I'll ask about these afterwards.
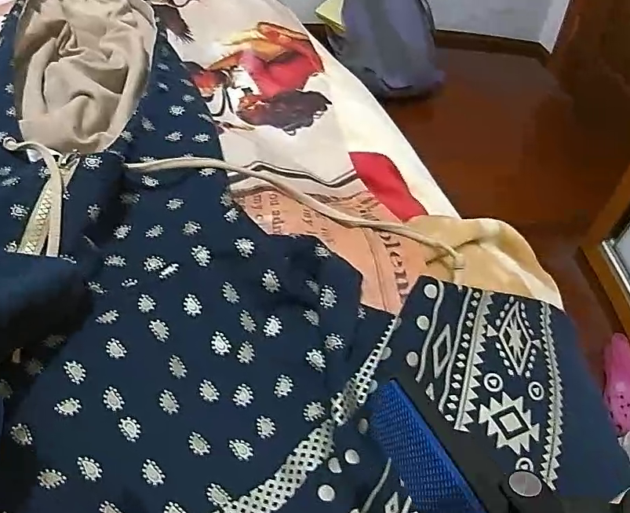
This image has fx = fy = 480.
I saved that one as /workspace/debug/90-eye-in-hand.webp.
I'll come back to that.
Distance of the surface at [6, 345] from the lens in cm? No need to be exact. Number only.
19
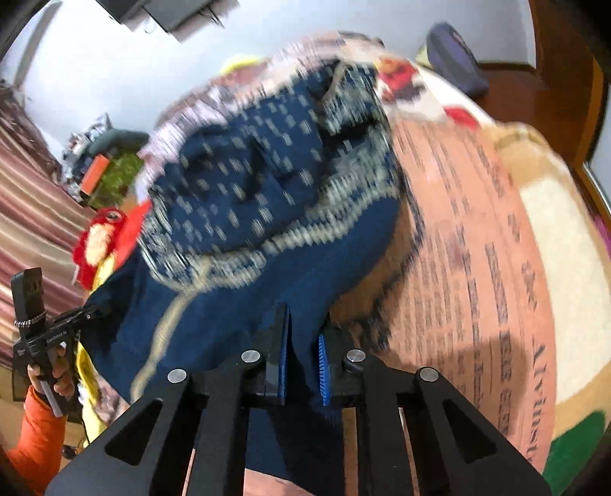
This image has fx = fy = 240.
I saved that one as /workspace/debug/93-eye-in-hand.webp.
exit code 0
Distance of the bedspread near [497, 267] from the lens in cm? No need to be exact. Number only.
14
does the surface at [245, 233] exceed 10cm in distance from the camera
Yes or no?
yes
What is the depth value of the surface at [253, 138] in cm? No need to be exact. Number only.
25
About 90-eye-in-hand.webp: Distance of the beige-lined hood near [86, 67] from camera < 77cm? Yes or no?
yes
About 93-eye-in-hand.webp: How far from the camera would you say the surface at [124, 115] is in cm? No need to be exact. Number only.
112
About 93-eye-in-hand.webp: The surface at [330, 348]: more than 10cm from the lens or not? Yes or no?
no
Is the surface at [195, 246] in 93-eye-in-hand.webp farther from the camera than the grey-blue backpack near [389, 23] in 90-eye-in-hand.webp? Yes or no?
no
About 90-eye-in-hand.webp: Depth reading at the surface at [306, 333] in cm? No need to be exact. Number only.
26
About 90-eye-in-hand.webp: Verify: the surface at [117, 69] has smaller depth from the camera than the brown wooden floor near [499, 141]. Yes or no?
yes
